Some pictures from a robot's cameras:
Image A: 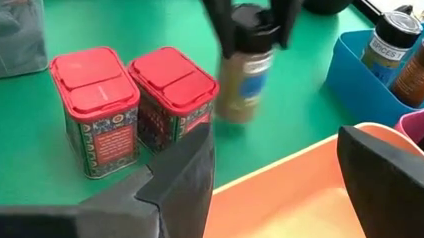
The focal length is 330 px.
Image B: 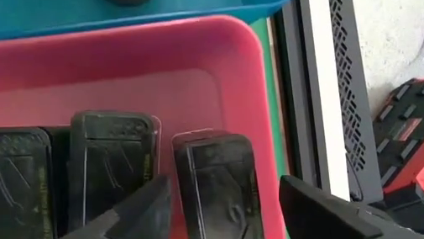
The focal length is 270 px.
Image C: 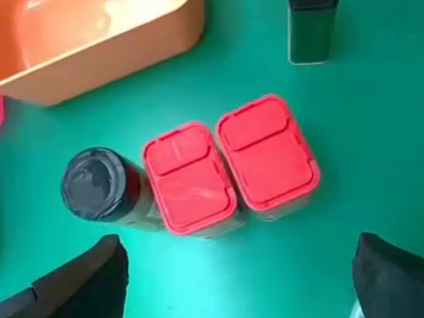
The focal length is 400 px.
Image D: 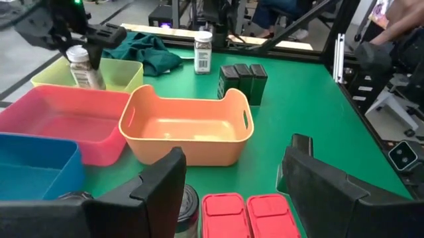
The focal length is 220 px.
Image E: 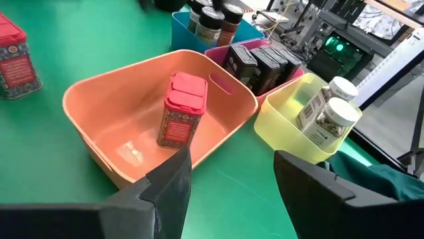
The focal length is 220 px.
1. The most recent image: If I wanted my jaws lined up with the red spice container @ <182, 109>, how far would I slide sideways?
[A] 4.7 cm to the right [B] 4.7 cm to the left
B
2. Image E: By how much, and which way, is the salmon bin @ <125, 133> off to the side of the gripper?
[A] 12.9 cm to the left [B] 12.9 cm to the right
A
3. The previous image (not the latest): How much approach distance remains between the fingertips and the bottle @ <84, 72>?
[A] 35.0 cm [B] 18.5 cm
A
